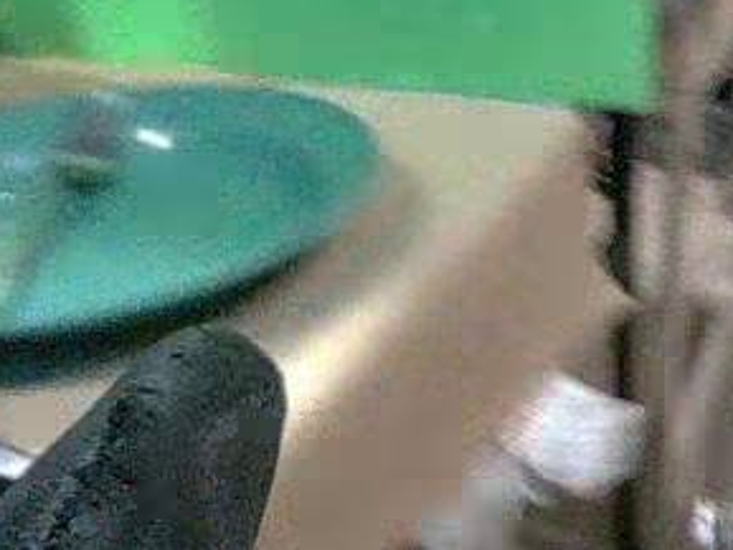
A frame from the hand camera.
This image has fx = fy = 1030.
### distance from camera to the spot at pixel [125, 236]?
41.9 cm

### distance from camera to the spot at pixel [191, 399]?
8.6 cm

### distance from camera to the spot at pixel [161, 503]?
7.8 cm

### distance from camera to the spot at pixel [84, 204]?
44.9 cm

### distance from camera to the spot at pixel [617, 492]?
92.2 cm

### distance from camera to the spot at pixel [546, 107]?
54.3 cm

